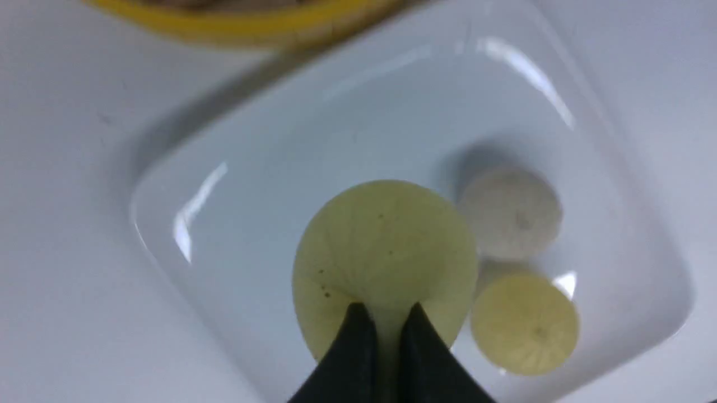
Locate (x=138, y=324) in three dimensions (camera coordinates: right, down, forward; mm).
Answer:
(-124, 65, 282)

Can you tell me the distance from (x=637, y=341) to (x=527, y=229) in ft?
0.39

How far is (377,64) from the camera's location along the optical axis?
26.0 cm

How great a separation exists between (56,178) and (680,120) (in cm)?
34.0

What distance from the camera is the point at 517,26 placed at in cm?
27.0

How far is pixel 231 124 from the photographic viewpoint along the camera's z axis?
0.848ft

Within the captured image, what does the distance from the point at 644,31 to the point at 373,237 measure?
0.24 m

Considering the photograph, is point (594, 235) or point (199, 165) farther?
point (594, 235)

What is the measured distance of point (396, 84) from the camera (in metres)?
0.27

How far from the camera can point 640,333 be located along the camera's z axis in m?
0.30

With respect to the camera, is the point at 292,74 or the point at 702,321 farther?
the point at 702,321

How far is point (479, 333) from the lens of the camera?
0.27 meters

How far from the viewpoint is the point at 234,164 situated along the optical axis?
26.7 centimetres

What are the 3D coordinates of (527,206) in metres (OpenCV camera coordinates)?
(0.081, 0.000, 0.247)

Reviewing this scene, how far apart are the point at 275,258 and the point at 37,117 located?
0.14 m

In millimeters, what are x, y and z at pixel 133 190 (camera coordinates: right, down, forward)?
(-121, -9, 270)

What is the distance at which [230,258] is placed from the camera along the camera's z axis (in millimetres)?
275

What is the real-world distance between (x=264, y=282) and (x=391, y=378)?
189 mm

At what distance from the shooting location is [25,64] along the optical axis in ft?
0.85

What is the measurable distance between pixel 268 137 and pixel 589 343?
0.717 feet
